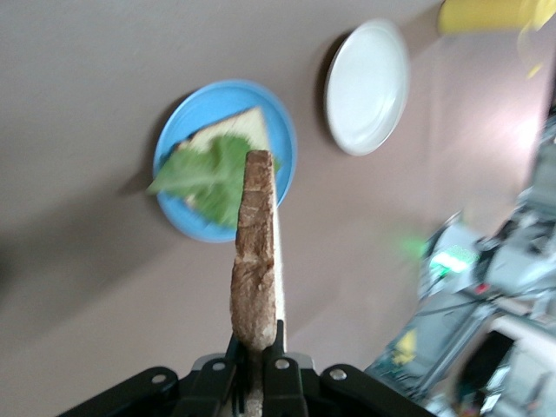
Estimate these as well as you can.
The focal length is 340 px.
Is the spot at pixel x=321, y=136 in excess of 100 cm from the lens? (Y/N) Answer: N
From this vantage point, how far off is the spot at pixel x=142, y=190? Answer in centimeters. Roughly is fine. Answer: The z-distance from the camera to the spot at pixel x=142, y=190 is 38 cm.
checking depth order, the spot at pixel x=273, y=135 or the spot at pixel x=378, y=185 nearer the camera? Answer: For the spot at pixel x=273, y=135 versus the spot at pixel x=378, y=185, closer to the camera is the spot at pixel x=273, y=135.
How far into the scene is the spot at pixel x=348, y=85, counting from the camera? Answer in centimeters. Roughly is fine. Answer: From the lens, the spot at pixel x=348, y=85 is about 53 cm away.
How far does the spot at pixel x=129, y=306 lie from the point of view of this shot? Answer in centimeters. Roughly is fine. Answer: From the lens, the spot at pixel x=129, y=306 is about 42 cm away.
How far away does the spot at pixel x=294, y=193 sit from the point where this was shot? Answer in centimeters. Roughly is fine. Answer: Along the camera's viewing axis, the spot at pixel x=294, y=193 is 54 cm out.
